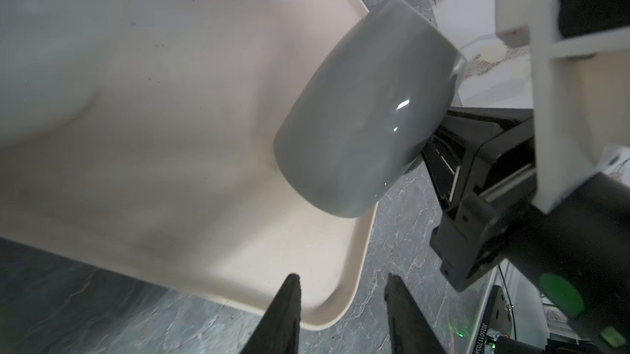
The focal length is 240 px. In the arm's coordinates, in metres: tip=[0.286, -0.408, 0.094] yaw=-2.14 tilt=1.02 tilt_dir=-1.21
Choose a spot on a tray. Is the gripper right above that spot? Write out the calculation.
Tray: pixel (152, 191)
Where the gripper would land: (256, 263)
Offset right in the image ≈ -0.057 m
Offset up in the image ≈ 0.037 m
Image right, in the arm's axes = (cos(yaw), sin(yaw)) = (cos(-2.14), sin(-2.14)) = (-0.539, -0.842)
Image up, in the arm's axes = (-sin(yaw), cos(yaw)) = (0.842, -0.539)
Move = offset right × image right + offset up × image up = -0.057 × (-0.539, -0.842) + 0.037 × (0.842, -0.539) = (0.062, 0.028) m
Goal = tip + move = (0.286, -0.408) + (0.062, 0.028) = (0.348, -0.380) m
Length of the move = √(0.062² + 0.028²) = 0.068 m
Lined up (within 0.02 m)? 0.068 ≥ 0.02, so no
